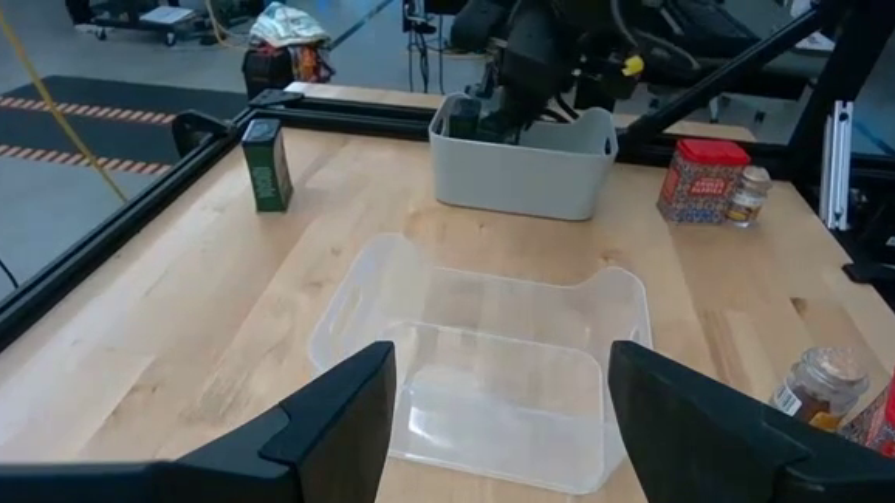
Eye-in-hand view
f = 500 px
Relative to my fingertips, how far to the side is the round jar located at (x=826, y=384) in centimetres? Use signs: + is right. 22.9
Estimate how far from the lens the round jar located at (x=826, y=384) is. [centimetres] 31.9
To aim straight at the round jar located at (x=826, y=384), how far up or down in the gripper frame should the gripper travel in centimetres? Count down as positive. 11.4
